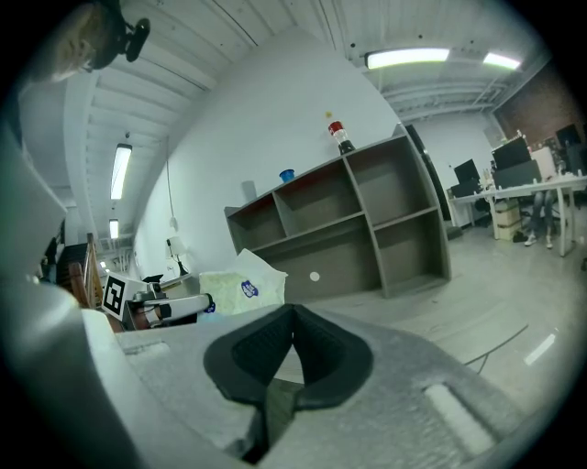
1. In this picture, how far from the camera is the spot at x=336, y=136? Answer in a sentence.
Seen from the camera, the spot at x=336, y=136 lies at a depth of 47.8 cm.
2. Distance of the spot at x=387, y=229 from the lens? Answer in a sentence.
The spot at x=387, y=229 has a depth from the camera of 52.1 cm.
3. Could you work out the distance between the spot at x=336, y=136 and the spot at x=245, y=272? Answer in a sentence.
A string stretched from the spot at x=336, y=136 to the spot at x=245, y=272 would measure 58.6 cm.
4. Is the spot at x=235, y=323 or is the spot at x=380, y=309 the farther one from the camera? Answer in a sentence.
Of the spot at x=235, y=323 and the spot at x=380, y=309, the more distant from the viewpoint is the spot at x=380, y=309.
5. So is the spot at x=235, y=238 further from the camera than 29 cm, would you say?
Yes
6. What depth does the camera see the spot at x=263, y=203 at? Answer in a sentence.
The camera is separated from the spot at x=263, y=203 by 67.4 cm.
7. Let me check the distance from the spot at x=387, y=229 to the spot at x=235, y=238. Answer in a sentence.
distance from the spot at x=387, y=229 to the spot at x=235, y=238 is roughly 72.8 cm
